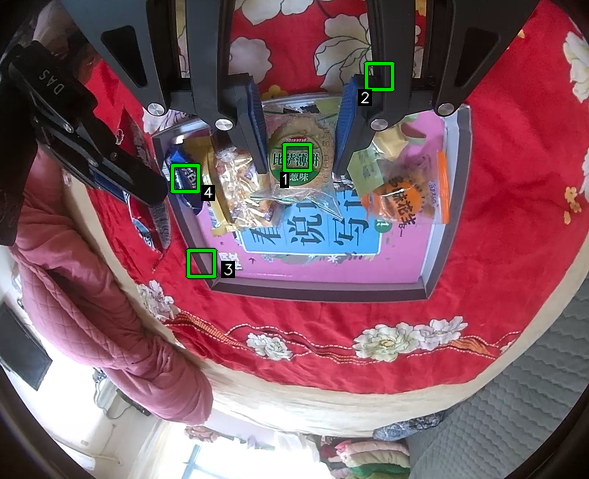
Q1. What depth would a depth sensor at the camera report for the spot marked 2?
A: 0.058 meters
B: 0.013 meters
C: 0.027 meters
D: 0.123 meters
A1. A

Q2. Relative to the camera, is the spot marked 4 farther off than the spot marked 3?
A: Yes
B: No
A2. B

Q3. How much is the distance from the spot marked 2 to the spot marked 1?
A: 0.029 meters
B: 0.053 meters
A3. B

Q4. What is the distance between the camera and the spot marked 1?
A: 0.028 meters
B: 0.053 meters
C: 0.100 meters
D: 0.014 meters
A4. C

